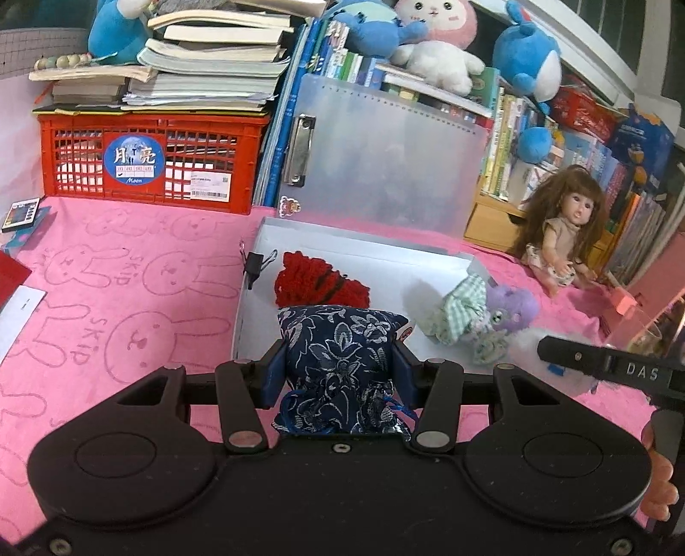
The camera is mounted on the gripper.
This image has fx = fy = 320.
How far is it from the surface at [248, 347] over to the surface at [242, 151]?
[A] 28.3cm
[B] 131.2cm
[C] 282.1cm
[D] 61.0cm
[A]
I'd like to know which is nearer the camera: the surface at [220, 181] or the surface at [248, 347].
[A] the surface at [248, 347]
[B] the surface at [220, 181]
[A]
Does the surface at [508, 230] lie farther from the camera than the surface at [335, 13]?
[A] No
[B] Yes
[B]
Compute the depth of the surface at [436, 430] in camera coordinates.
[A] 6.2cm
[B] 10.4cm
[A]
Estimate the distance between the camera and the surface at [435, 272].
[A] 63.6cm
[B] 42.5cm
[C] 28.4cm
[B]
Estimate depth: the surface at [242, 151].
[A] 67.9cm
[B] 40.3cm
[B]
